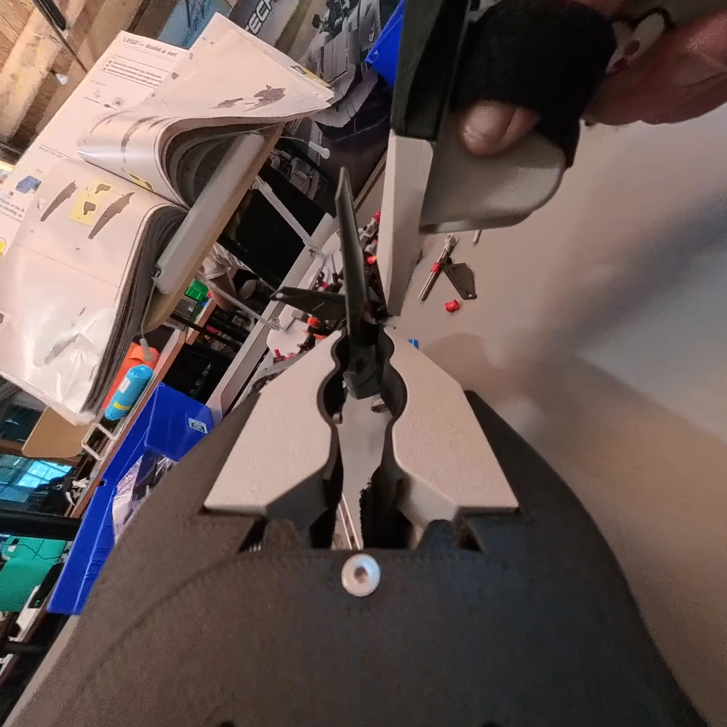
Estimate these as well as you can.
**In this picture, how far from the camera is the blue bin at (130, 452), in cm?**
roughly 58.2 cm

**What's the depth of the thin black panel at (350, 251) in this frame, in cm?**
roughly 11.5 cm

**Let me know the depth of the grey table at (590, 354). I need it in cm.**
roughly 14.6 cm

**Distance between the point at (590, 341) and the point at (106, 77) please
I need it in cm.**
roughly 64.8 cm

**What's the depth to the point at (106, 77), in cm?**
roughly 41.2 cm

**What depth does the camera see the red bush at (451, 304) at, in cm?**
roughly 22.3 cm

